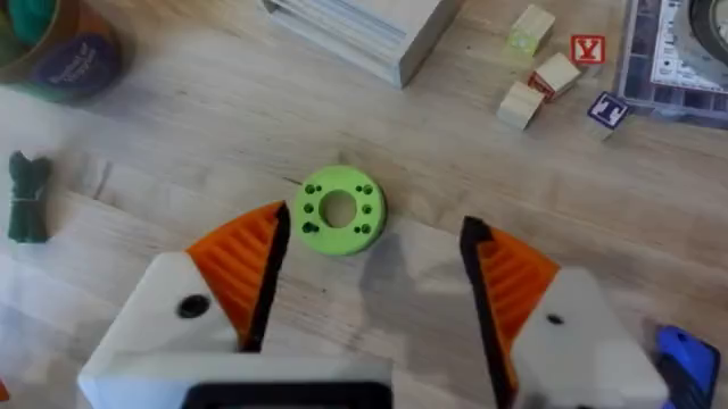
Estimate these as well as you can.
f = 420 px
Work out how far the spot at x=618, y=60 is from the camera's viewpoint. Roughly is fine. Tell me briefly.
About 16 inches.
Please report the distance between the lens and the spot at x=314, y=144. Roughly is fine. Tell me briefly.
Looks like 17 inches.
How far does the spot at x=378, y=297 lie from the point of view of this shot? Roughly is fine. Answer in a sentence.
The camera is 16 inches from the spot at x=378, y=297.
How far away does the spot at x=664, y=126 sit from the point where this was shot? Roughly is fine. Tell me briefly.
15 inches.
